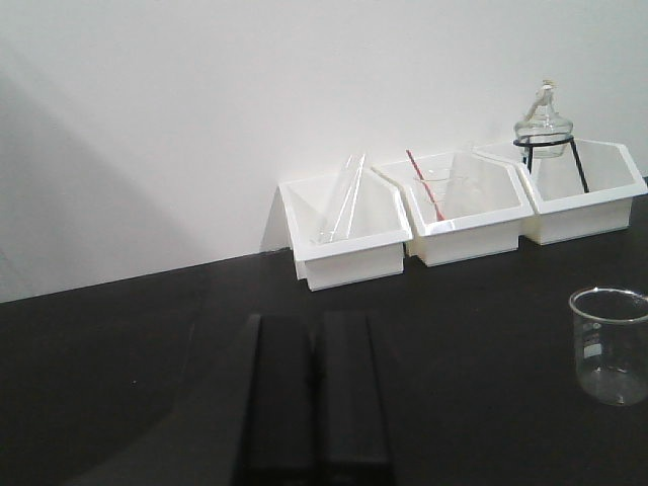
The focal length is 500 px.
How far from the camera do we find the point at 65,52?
0.736 meters

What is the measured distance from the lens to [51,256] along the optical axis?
81.3cm

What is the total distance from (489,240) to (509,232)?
28 mm

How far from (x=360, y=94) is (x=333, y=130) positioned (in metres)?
0.072

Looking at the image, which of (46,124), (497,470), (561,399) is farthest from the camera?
(46,124)

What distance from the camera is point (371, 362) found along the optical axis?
3.75 inches

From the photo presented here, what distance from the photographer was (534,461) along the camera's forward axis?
33.9 centimetres

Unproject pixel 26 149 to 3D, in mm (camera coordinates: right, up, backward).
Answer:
(-434, 109, -765)

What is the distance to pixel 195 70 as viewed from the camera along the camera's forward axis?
770mm

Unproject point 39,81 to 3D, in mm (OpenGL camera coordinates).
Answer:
(-401, 205, -742)

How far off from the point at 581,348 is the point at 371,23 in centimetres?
58.9

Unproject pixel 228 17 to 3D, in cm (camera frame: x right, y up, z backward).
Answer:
(-12.8, 30.6, -75.9)

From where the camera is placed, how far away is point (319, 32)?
0.784 metres

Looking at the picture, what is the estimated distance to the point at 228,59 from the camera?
77.3 cm

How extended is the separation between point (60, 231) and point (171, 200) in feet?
0.591

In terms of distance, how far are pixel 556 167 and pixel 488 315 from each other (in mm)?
372

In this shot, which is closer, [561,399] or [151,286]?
[561,399]

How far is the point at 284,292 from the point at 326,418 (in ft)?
1.970

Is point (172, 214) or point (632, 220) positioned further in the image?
point (172, 214)

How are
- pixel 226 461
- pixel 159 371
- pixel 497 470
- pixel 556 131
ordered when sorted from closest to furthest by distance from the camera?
pixel 226 461, pixel 497 470, pixel 159 371, pixel 556 131

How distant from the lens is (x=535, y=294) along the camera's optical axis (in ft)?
1.843

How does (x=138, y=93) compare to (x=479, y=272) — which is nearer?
(x=479, y=272)

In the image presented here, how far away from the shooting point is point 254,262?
0.804 m
